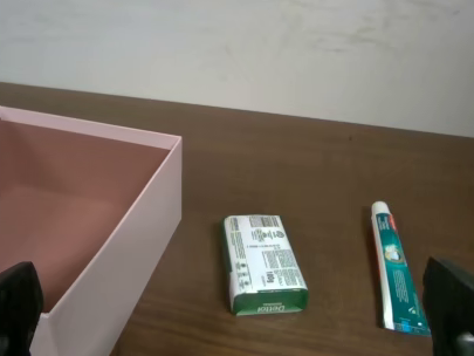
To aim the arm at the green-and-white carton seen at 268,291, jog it 3.2 centimetres right and 13.9 centimetres down.
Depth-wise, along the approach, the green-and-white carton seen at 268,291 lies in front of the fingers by 13.4 centimetres.
